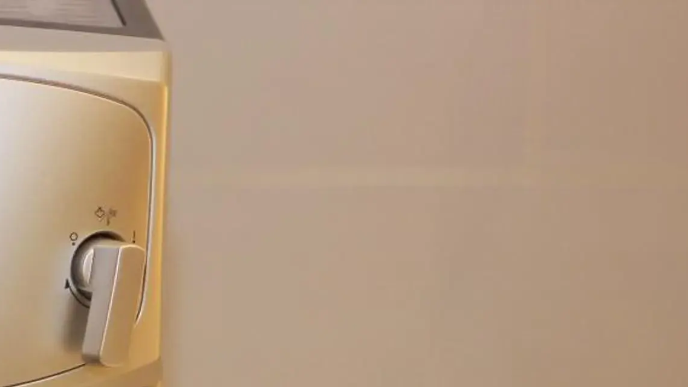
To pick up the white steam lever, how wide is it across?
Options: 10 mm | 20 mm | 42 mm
20 mm
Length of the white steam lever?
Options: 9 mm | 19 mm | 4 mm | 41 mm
41 mm
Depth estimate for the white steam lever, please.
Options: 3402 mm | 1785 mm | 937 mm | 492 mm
937 mm
